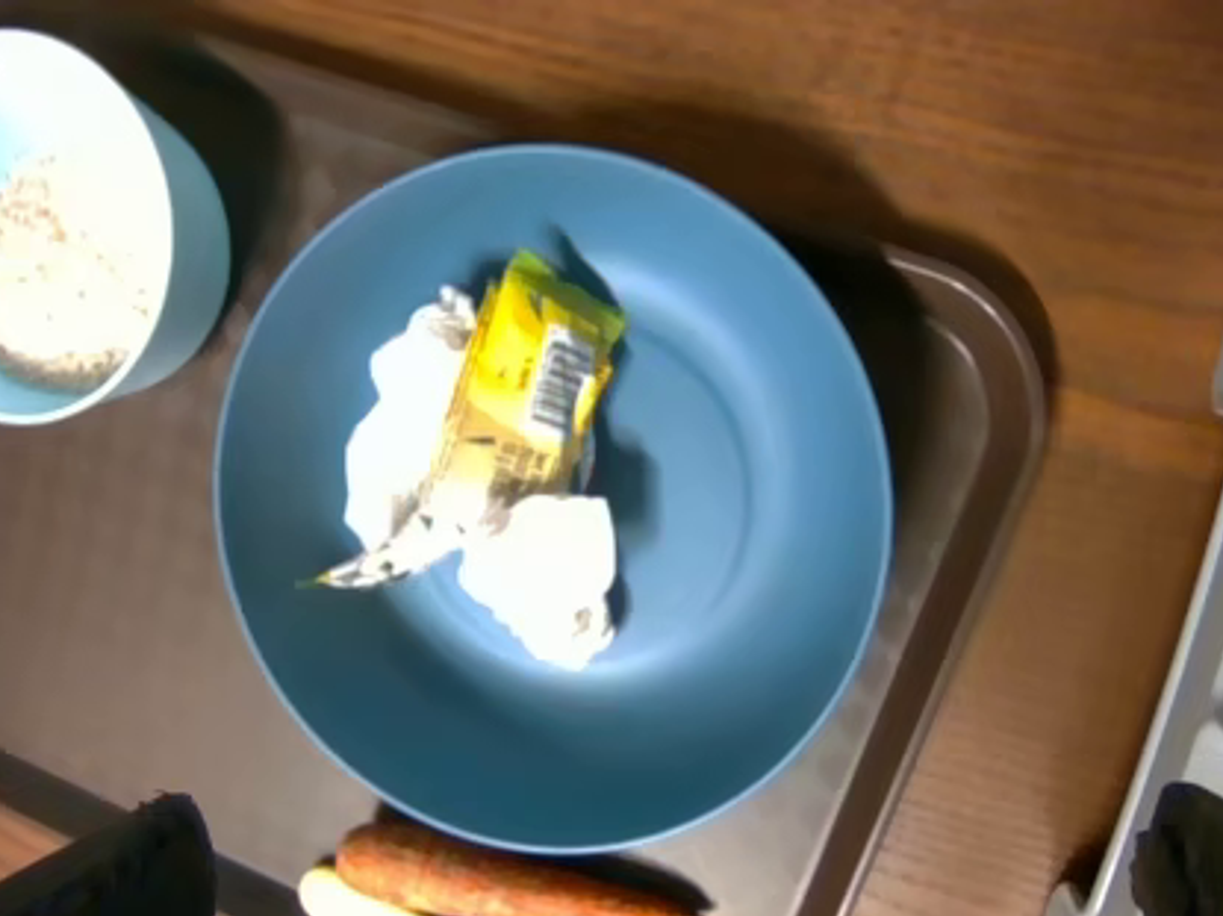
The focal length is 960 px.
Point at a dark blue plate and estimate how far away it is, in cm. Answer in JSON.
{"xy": [552, 761], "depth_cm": 31.1}
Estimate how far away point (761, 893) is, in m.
0.322
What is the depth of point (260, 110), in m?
0.326
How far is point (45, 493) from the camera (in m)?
0.365
